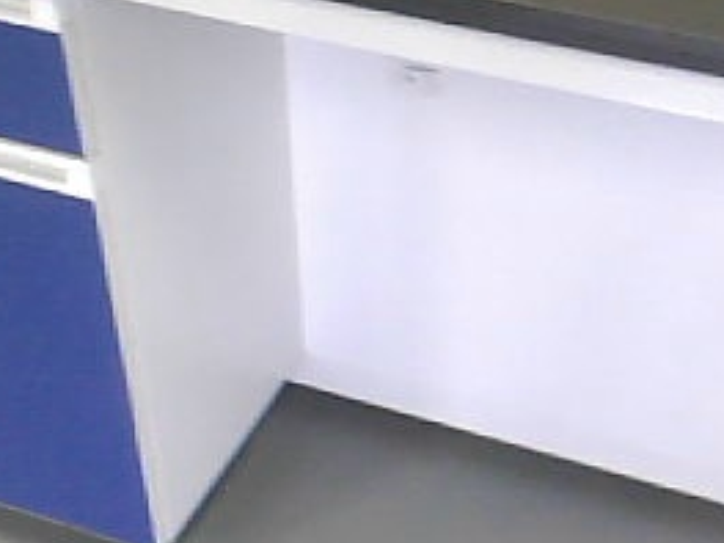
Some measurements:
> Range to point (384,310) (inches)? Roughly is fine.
It's 57in away.
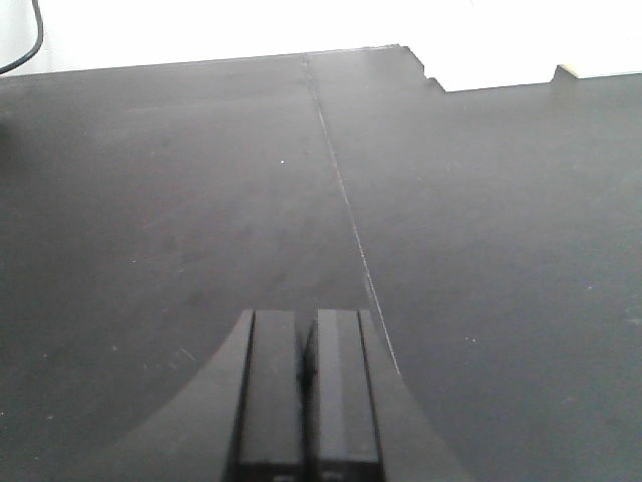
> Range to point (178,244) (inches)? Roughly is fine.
It's 15in away.
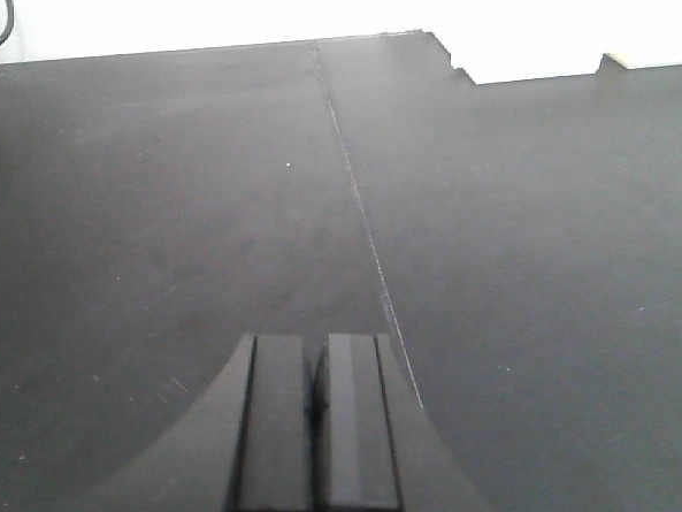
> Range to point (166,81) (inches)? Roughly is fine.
It's 26in away.
